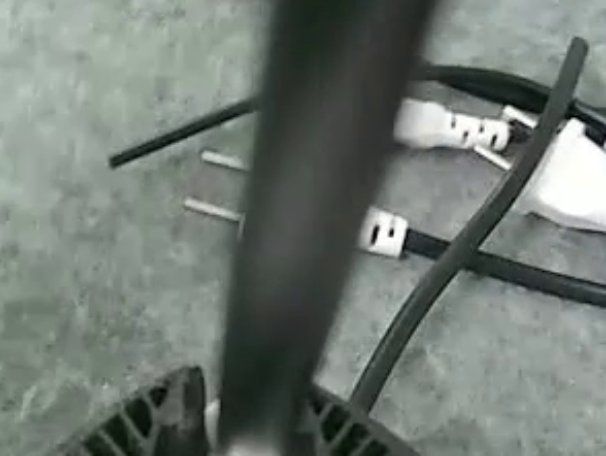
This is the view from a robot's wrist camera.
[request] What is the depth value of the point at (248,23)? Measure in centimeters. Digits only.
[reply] 24.9
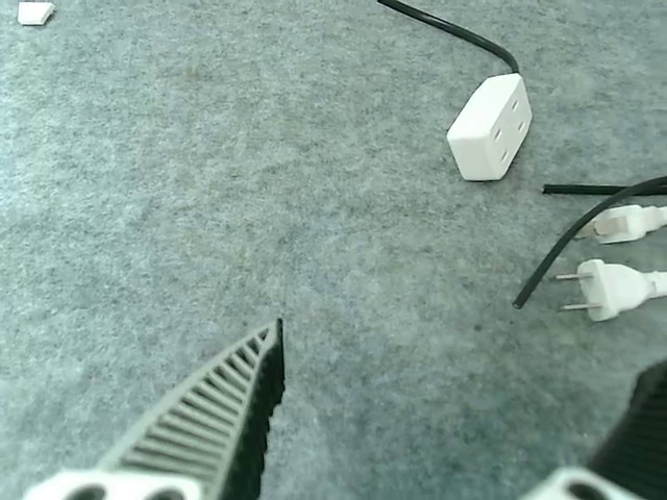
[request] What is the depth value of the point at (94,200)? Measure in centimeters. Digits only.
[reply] 20.3
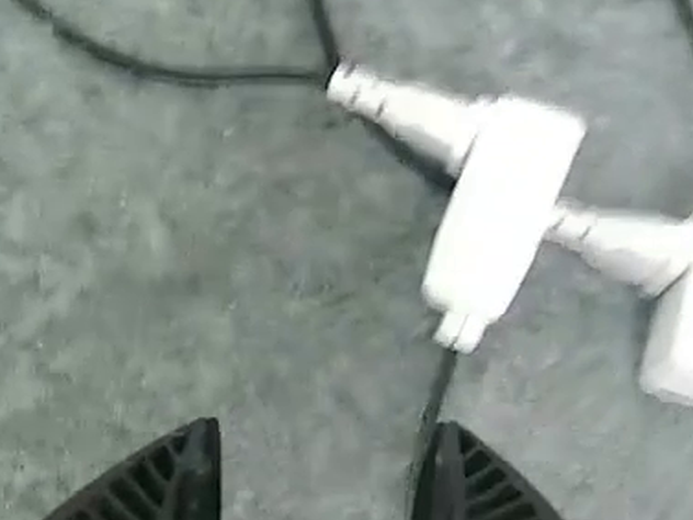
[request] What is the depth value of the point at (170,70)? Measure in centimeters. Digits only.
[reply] 20.8
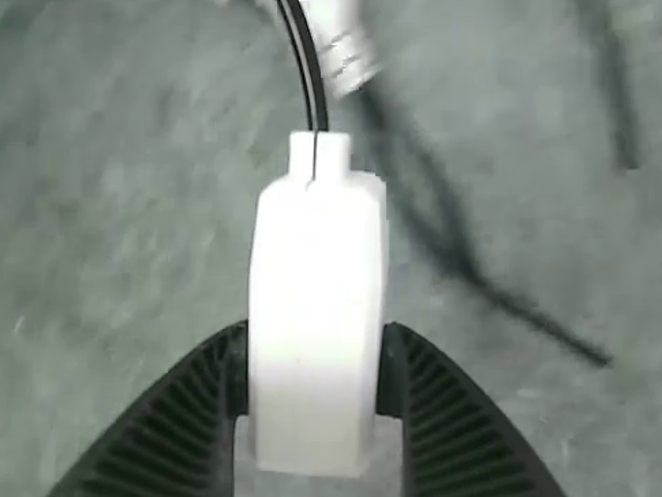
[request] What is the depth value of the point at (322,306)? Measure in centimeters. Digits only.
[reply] 11.5
